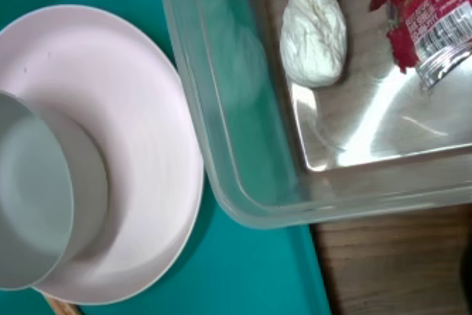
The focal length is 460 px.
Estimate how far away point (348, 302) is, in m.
0.274
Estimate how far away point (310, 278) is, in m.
0.273
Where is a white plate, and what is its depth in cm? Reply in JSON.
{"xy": [71, 60], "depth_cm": 29.7}
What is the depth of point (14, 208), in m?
0.324
